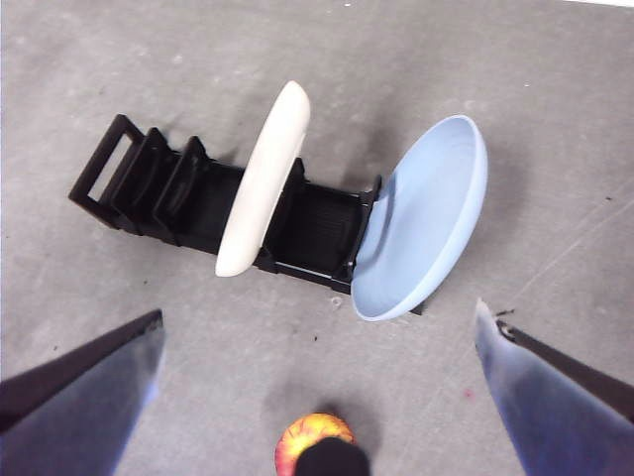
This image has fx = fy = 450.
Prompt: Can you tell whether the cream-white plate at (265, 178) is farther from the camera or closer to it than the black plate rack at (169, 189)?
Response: Closer.

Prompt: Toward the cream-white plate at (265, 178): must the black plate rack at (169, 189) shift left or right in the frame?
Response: Right.

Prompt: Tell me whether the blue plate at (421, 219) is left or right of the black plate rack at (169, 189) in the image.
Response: Right.

